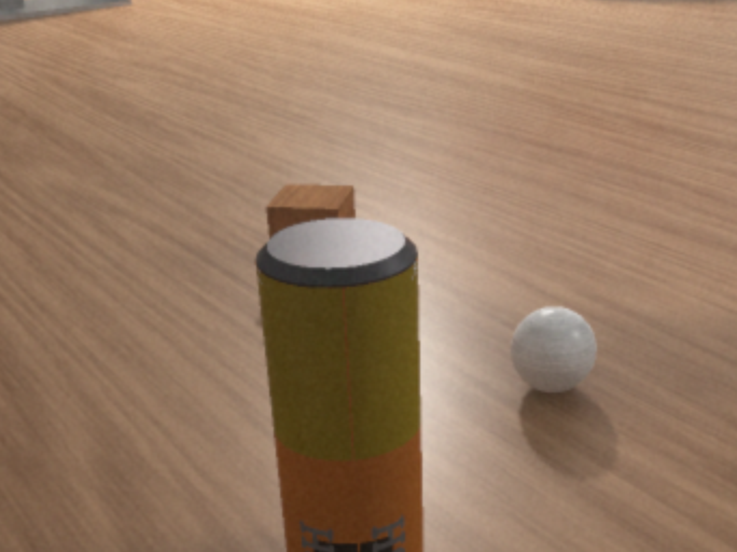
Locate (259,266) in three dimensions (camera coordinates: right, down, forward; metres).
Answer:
(-0.035, -0.003, 0.327)

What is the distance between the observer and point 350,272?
0.313m

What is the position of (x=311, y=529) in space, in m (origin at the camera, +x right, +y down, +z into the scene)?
(-0.021, 0.090, 0.351)

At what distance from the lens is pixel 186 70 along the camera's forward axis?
1277 mm

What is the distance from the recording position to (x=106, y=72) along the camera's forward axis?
4.202 ft

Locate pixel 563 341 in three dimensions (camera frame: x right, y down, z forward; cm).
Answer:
(9.4, 3.2, 48.2)

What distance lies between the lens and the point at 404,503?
1.155 feet

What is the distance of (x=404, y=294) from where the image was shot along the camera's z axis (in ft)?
1.063

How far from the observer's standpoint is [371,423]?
0.332 meters

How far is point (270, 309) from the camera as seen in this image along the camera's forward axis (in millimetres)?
326

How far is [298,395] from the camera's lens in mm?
331

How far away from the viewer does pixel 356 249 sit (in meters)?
0.327
